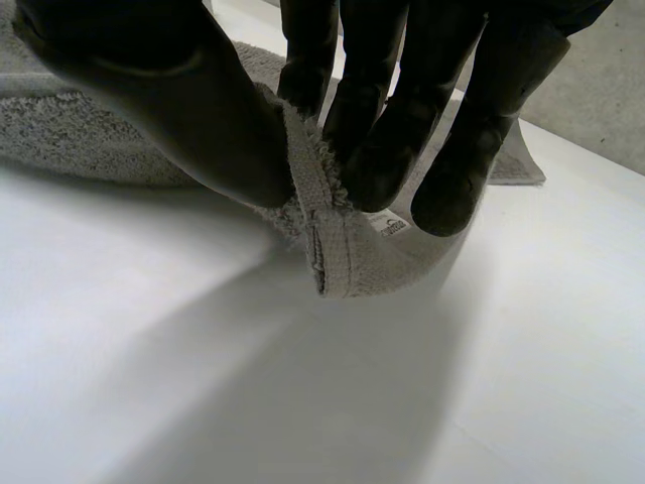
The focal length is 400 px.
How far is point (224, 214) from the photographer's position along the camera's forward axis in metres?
0.17

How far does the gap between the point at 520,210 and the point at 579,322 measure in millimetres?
104

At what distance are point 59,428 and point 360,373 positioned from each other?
0.09m

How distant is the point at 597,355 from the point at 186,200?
0.19 m

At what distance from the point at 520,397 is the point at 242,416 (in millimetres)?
102

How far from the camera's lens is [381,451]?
114mm

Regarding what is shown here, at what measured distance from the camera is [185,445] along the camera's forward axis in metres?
0.10

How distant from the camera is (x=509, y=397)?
0.471ft

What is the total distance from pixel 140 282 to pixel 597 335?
0.663ft

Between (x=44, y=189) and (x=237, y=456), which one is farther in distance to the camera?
(x=44, y=189)

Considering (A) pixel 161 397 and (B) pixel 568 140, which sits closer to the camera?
(A) pixel 161 397

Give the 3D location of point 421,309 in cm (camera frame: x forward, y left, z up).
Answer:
(16.5, -4.3, -2.9)

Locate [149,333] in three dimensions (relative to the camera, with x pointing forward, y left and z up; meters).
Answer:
(0.122, 0.052, -0.029)

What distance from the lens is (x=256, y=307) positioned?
140 mm

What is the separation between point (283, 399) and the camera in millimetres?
118

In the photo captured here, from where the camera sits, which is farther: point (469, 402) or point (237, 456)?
point (469, 402)

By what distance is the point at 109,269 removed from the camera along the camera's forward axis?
13.5 centimetres

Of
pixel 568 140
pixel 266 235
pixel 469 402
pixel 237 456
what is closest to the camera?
pixel 237 456

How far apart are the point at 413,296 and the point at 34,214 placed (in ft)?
0.49

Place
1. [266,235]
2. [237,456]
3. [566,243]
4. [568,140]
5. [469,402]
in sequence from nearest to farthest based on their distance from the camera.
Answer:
[237,456]
[469,402]
[266,235]
[566,243]
[568,140]

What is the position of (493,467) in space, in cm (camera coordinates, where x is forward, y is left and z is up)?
(12.1, -5.4, -7.0)

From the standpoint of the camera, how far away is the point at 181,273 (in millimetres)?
143

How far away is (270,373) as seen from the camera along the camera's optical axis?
4.86 inches
